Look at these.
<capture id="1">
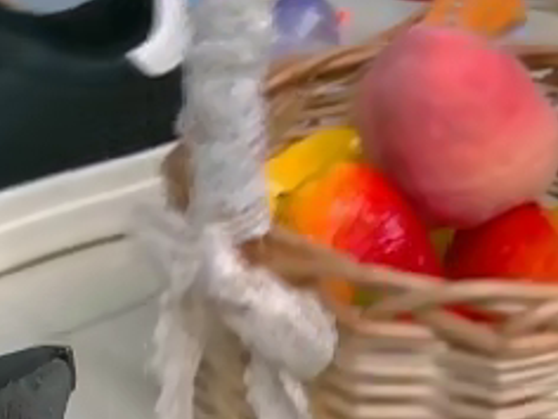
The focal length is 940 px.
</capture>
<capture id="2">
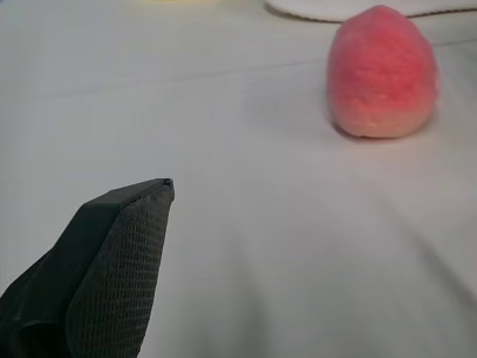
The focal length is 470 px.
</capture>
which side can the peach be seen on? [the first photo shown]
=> Right
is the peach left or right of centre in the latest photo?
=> Right
